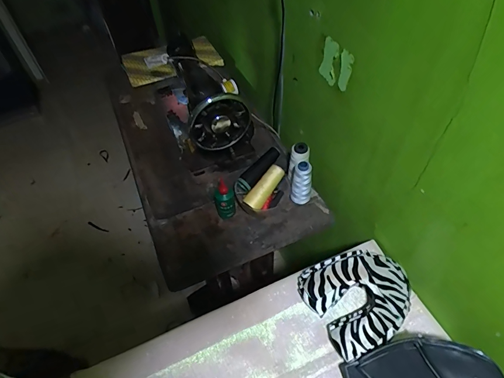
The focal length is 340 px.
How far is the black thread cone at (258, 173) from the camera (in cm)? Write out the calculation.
Opposite edges: (235, 192), (277, 150)
Actual span ≈ 13.4 cm
Span in pixels = √((277 - 235)² + (192 - 150)²) = 59 px
Distance from the camera = focal length × actual span / span in pixels = 340 × 13.4 / 59 = 77.2 cm
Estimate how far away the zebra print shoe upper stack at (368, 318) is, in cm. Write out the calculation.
Opposite edges: (328, 258), (385, 343)
Actual span ≈ 18.2 cm
Span in pixels = √((385 - 328)² + (343 - 258)²) = 102 px
Distance from the camera = focal length × actual span / span in pixels = 340 × 18.2 / 102 = 60.7 cm
